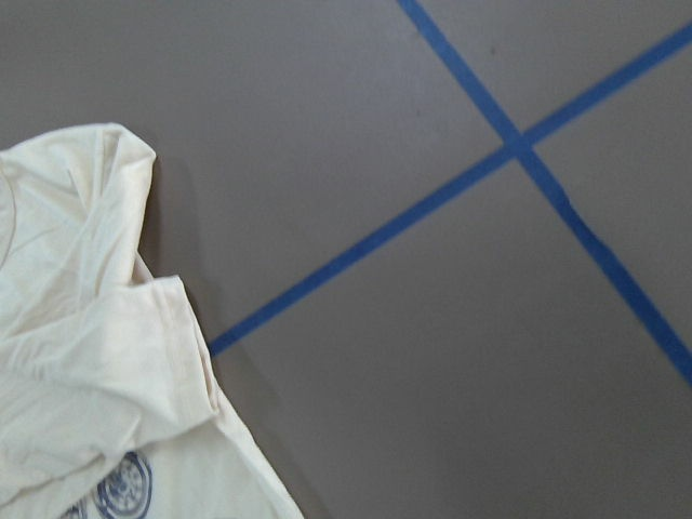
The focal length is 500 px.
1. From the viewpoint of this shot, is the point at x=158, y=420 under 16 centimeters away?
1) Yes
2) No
2
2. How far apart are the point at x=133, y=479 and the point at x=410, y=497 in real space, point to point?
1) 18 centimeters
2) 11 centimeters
1
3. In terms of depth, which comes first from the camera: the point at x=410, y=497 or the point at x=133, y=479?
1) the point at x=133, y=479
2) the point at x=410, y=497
2
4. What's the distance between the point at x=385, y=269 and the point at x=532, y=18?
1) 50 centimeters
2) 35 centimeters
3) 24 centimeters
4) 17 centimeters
4
